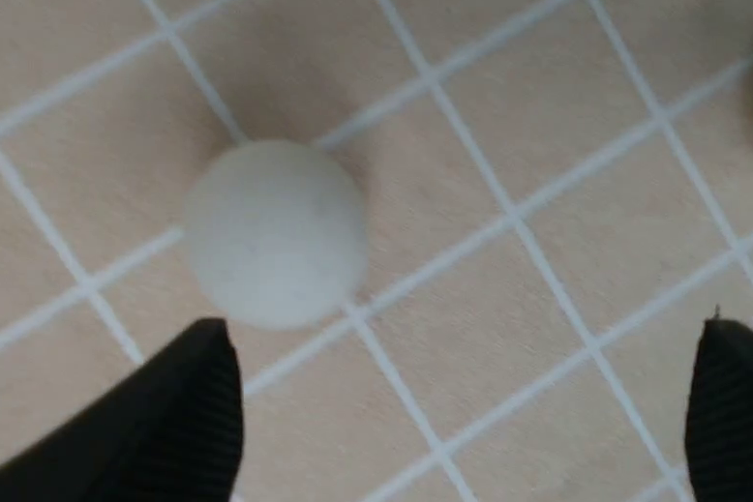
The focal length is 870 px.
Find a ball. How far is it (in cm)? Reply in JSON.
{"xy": [273, 235], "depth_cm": 17.3}
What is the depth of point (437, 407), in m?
0.218
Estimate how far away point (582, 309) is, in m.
0.224
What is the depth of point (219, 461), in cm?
10.6
